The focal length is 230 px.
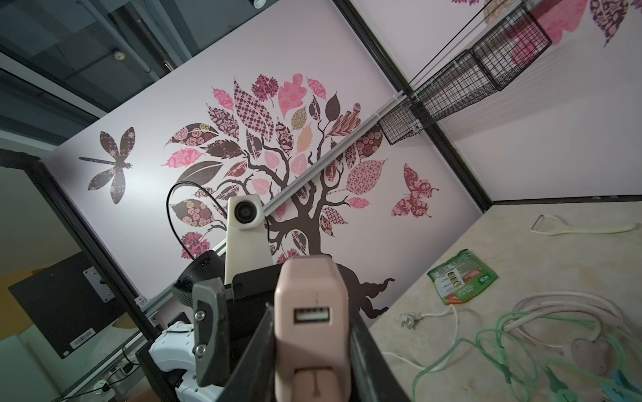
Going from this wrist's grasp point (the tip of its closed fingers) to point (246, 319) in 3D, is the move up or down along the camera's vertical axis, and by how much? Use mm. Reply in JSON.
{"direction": "down", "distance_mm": 52}

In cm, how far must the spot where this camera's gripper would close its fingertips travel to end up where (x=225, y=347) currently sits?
7.5

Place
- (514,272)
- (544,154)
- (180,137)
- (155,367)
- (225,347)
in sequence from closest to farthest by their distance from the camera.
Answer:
(225,347)
(155,367)
(514,272)
(544,154)
(180,137)

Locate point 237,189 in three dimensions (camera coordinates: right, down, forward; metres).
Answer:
(-0.229, -0.005, 0.696)

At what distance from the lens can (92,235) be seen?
629mm

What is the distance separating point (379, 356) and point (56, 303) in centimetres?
96.6

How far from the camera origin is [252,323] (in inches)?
7.55

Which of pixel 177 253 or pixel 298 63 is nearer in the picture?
pixel 177 253

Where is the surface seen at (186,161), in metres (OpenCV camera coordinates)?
(-0.380, -0.084, 0.684)

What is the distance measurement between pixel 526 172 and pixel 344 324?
79.8 cm

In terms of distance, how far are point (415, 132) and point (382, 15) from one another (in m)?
0.369

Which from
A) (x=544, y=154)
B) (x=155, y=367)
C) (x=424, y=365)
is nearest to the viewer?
(x=155, y=367)

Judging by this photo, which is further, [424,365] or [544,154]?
[544,154]

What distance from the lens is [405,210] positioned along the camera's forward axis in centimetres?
75.9

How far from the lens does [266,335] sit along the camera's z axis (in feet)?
0.250

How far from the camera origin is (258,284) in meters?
0.201

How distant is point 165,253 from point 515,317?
0.830m

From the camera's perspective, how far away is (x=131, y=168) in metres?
0.664

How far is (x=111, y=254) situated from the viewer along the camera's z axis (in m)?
0.639

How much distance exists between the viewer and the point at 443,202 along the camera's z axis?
2.546 feet

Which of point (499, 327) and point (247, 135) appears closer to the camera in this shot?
point (499, 327)

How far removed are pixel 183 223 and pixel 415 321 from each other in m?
0.679

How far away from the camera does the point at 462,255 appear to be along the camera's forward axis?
23.97 inches

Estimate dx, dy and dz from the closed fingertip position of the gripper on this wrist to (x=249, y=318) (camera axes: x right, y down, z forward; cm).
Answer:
(-5.2, 5.1, 9.9)

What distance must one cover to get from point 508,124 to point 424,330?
532mm

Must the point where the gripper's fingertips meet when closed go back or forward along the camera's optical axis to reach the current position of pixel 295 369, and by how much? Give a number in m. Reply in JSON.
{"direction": "back", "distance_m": 0.022}

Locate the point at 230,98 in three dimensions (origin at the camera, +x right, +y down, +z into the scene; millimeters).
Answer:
(-258, -274, 713)
